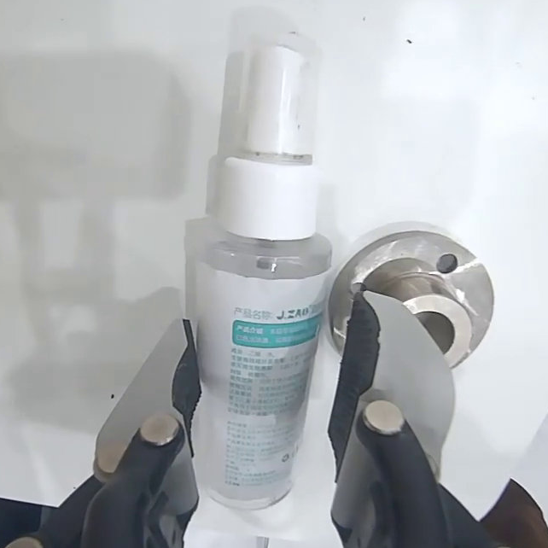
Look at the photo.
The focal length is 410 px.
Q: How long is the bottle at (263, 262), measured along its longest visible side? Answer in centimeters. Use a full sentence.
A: The true length of the bottle at (263, 262), not its pixel size, is 13.7cm.
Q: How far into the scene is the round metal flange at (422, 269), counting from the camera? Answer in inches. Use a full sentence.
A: Measured from the camera, the round metal flange at (422, 269) is 5.4in away.
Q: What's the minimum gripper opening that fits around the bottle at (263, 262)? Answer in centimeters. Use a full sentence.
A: In reality, the bottle at (263, 262) is 3.6cm wide.
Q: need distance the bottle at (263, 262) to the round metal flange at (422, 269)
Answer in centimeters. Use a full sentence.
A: The direct distance between the bottle at (263, 262) and the round metal flange at (422, 269) works out to 6.0cm.
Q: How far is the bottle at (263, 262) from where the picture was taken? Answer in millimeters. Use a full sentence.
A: Measured from the camera, the bottle at (263, 262) is 109mm away.
